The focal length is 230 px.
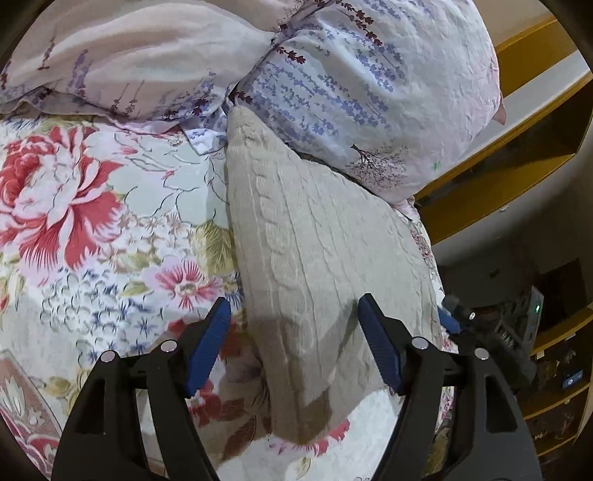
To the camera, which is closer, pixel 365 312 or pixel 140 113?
pixel 365 312

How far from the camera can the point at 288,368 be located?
9.9 centimetres

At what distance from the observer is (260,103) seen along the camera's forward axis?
0.663ft

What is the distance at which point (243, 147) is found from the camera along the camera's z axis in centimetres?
16.0

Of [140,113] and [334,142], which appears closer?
[140,113]

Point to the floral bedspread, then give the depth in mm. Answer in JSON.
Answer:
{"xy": [111, 229], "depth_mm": 102}

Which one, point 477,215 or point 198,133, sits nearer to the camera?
point 198,133

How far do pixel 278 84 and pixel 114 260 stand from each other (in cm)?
20.8

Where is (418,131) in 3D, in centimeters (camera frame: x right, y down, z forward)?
(16.9, -15.0, 25.6)

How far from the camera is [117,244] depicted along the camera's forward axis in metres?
0.101

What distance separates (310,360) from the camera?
0.102 m

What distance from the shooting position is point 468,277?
2754 millimetres

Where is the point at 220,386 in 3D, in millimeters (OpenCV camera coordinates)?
(-44, 85, 108)

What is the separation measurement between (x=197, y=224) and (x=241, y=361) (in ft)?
0.309

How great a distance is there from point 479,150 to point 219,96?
2.460ft

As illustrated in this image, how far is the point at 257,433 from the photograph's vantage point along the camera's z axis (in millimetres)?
102

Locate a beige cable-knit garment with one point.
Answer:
(319, 255)

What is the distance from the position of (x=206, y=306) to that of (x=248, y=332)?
0.110 feet

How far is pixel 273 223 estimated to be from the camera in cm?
12.9
